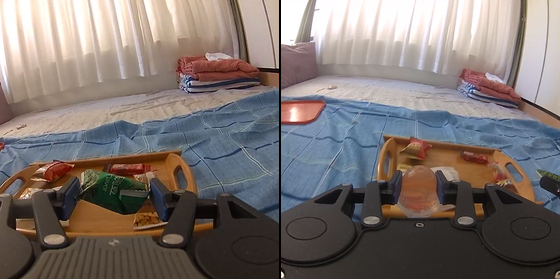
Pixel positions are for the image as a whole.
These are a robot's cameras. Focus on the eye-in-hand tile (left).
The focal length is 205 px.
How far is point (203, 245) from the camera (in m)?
0.05
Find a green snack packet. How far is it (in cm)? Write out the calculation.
Position in the image: (114, 190)
Edge pixels: (109, 209), (117, 175)
Apparent size = √((117 - 109)² + (209 - 175)²) = 35 px
Physical size ≈ 2.4 cm
Depth = focal length × physical size / apparent size = 205 × 2.4 / 35 = 14.1 cm
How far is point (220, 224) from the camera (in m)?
0.06
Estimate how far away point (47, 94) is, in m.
1.69
